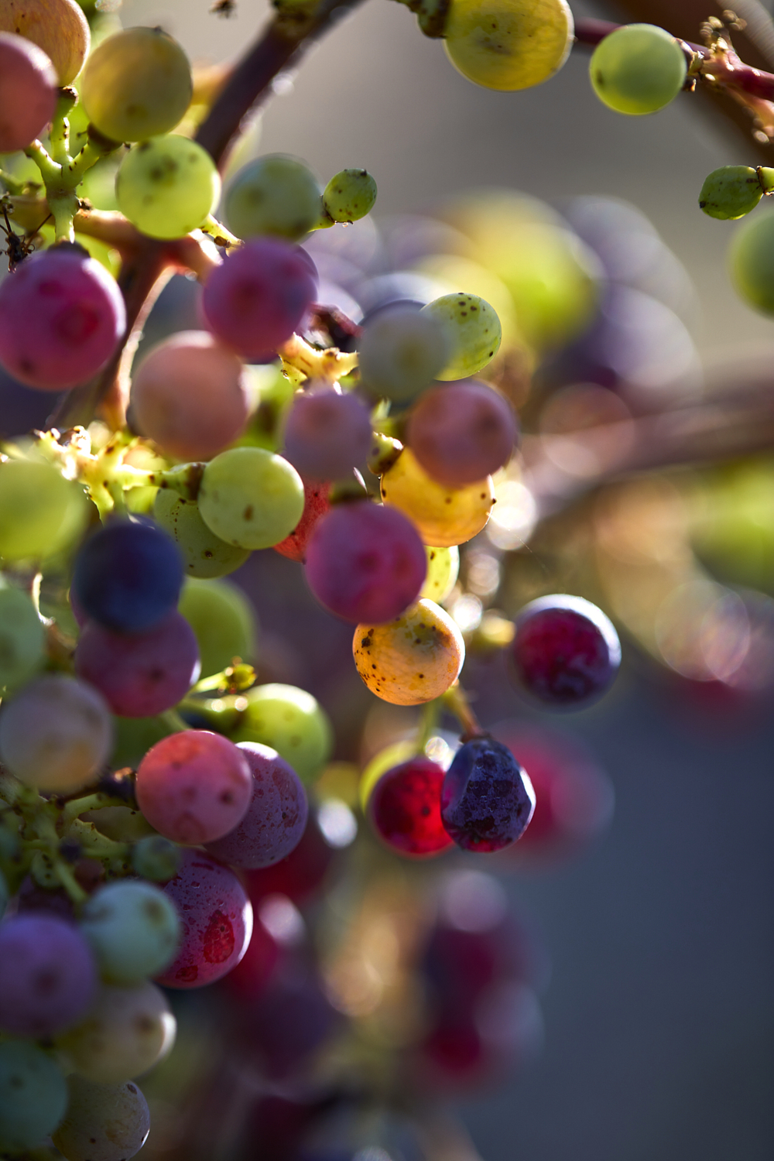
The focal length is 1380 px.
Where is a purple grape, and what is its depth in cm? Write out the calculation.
Location: (266, 813)
Opposite edges: (251, 870), (279, 755)
Apparent span = sqrt((279 - 251)^2 + (870 - 755)^2) = 118 px
True span: about 1.3 cm
Depth = focal length * true span / apparent span = 1380 * 1.3 / 118 = 15.2 cm
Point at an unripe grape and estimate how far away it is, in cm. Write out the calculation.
Location: (190, 396)
Opposite edges: (183, 331), (199, 459)
Apparent span = sqrt((199 - 183)^2 + (459 - 331)^2) = 129 px
True span: about 1.2 cm
Depth = focal length * true span / apparent span = 1380 * 1.2 / 129 = 12.8 cm
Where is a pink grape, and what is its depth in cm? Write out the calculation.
Location: (207, 921)
Opposite edges: (202, 986), (211, 858)
Apparent span = sqrt((211 - 202)^2 + (986 - 858)^2) = 128 px
True span: about 1.4 cm
Depth = focal length * true span / apparent span = 1380 * 1.4 / 128 = 15.1 cm
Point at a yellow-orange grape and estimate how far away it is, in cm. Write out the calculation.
Location: (437, 503)
Opposite edges: (382, 476), (485, 526)
Apparent span = sqrt((485 - 382)^2 + (526 - 476)^2) = 114 px
True span: about 1.2 cm
Depth = focal length * true span / apparent span = 1380 * 1.2 / 114 = 14.5 cm
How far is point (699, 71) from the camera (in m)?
0.153
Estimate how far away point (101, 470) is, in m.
0.143
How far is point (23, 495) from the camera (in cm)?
13.3
